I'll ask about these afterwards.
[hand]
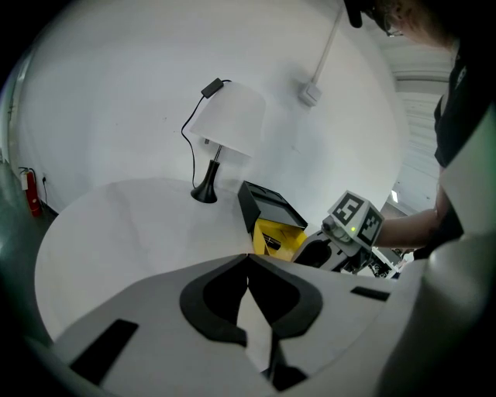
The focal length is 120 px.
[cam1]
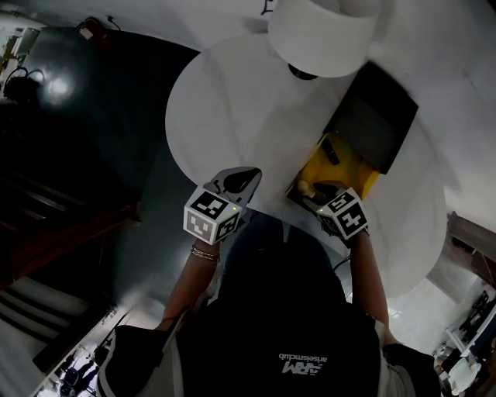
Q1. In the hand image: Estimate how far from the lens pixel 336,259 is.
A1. 15.5cm

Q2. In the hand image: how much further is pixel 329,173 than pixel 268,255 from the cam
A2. 42.3cm

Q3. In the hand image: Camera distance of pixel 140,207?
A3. 23.5cm

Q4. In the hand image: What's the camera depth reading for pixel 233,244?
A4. 27.5cm

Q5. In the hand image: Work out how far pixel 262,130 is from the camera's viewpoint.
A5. 46.7cm

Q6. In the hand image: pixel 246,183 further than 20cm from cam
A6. yep

